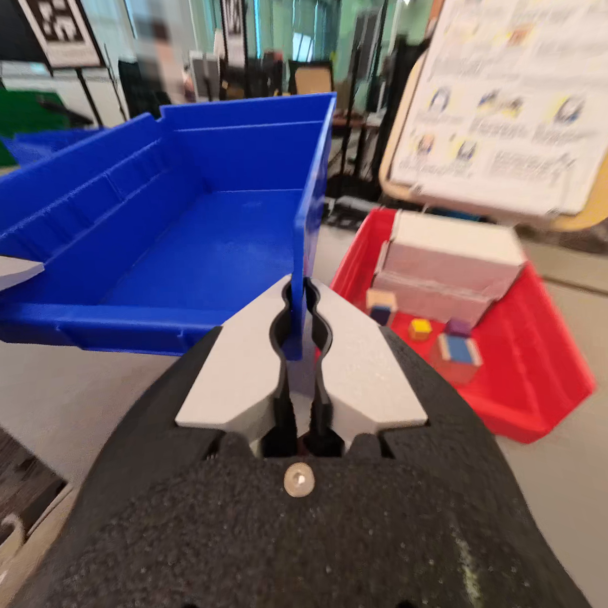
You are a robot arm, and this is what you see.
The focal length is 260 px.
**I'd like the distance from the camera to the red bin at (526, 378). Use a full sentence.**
Judging by eye, the red bin at (526, 378) is 9.9 inches from the camera.

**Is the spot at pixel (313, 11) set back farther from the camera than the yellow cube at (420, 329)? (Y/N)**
Y

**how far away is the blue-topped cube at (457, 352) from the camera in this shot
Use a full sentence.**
In this image, the depth of the blue-topped cube at (457, 352) is roughly 11.2 inches.

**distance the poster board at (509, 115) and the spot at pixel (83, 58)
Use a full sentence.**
Taking depth into account, the poster board at (509, 115) and the spot at pixel (83, 58) are 70.8 inches apart.

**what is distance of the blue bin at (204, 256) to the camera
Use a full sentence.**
Along the camera's viewing axis, the blue bin at (204, 256) is 10.4 inches out.

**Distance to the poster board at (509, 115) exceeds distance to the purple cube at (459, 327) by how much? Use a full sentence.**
The depth of the poster board at (509, 115) minus the depth of the purple cube at (459, 327) comes out to 2.3 inches.

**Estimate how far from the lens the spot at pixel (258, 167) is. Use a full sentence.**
The z-distance from the camera to the spot at pixel (258, 167) is 13.2 inches.

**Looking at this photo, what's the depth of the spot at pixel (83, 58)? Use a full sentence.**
The spot at pixel (83, 58) is at a depth of 47.3 inches.

